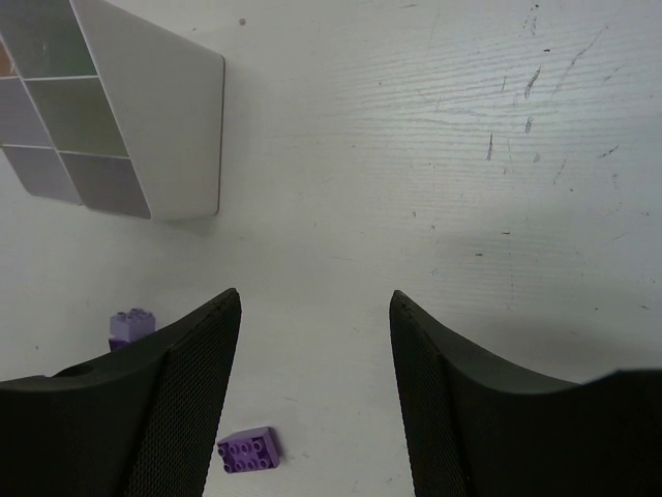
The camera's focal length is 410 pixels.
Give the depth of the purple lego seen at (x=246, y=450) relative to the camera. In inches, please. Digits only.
14.5
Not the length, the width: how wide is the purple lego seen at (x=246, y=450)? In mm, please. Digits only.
34
